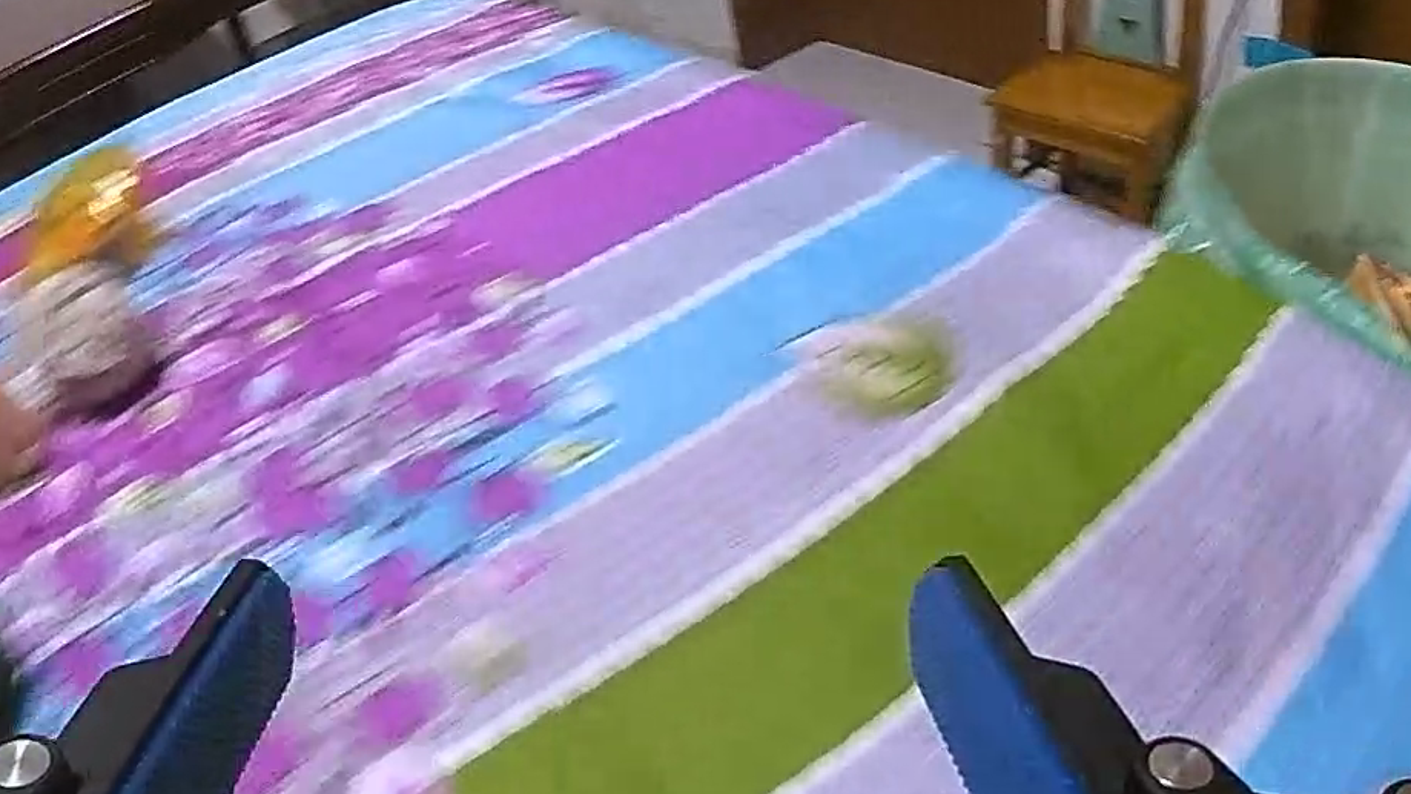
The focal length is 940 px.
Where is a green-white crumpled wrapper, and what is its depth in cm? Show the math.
Position in the image: (889, 366)
Endpoints: (803, 367), (957, 367)
Size in the image = 957 − 803 = 154 px
Actual size ≈ 4.2 cm
Distance from the camera = focal length × actual size / size in the image = 940 × 4.2 / 154 = 25.6 cm
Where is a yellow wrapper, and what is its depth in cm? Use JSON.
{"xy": [91, 194], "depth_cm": 37.6}
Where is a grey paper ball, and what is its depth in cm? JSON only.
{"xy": [86, 340], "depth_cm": 30.1}
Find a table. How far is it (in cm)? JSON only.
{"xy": [759, 731], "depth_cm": 16.8}
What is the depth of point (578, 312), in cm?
29.3
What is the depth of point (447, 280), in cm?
32.5
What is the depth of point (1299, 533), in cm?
16.6
